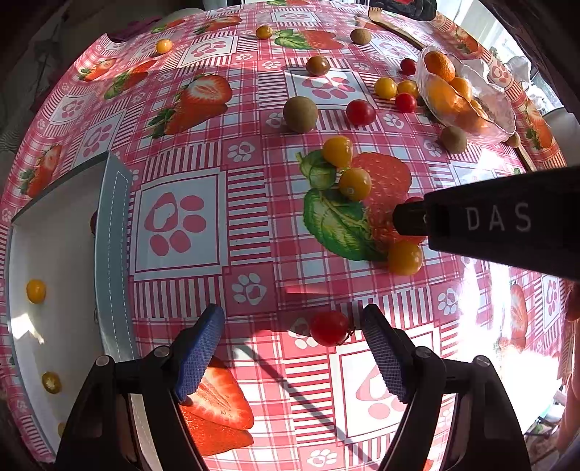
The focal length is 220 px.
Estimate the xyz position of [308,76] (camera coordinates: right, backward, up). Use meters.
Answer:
(0.016, -0.169, 0.164)

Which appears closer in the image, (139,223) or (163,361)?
(163,361)

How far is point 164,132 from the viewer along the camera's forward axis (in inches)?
6.01

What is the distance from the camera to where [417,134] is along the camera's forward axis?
0.155 meters

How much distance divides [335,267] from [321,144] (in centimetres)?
8.8

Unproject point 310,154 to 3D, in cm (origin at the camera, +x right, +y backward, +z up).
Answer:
(1.3, -14.6, 6.4)

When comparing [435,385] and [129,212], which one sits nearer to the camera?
[435,385]

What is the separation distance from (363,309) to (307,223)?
0.197ft

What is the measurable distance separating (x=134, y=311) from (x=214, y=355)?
2.55 inches

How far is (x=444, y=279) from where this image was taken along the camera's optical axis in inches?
4.98

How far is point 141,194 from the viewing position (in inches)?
5.49

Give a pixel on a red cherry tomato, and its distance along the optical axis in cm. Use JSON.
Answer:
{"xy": [329, 328], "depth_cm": 10.6}

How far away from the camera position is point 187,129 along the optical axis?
0.151m

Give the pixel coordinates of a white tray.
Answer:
[65, 254]

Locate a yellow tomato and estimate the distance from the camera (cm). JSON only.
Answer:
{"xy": [405, 258], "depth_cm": 11.4}

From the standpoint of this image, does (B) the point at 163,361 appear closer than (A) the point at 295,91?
Yes

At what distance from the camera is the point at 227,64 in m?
0.176

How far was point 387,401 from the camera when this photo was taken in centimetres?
10.8

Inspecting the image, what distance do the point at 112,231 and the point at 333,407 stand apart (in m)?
0.177

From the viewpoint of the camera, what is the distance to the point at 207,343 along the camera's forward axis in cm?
9.1
